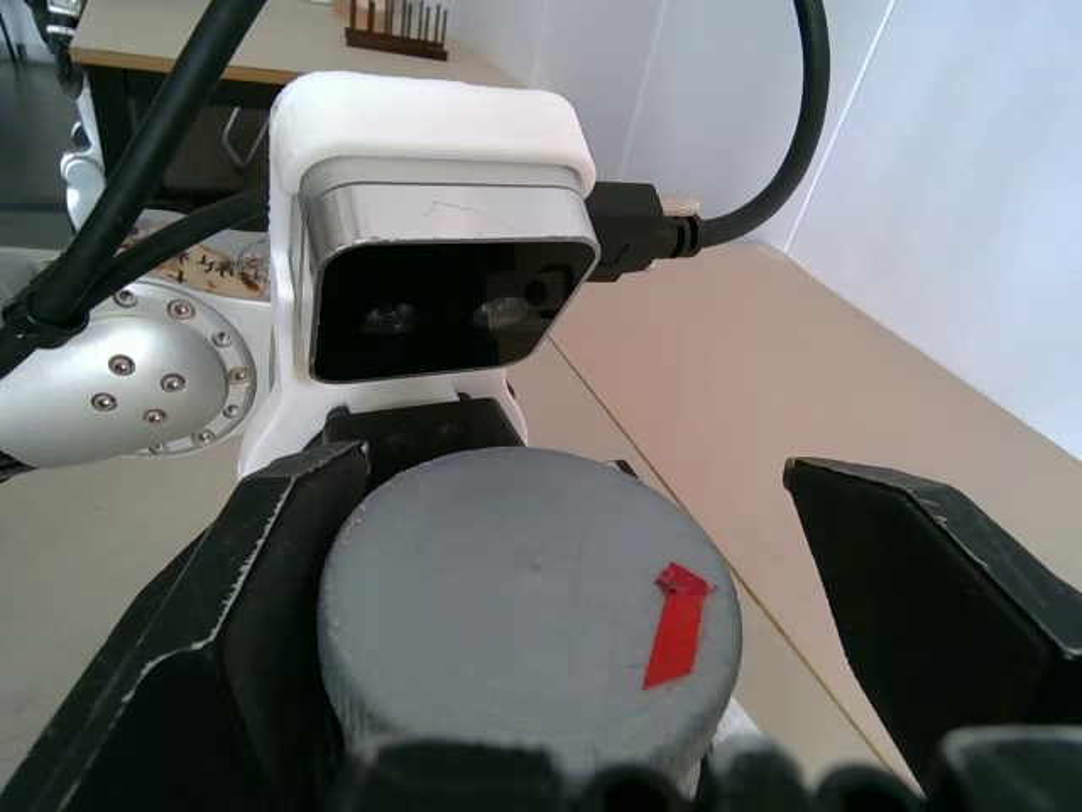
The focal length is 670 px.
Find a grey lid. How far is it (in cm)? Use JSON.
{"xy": [491, 596], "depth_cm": 7.6}
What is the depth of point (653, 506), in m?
0.090
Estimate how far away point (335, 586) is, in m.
0.072
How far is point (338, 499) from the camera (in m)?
0.084
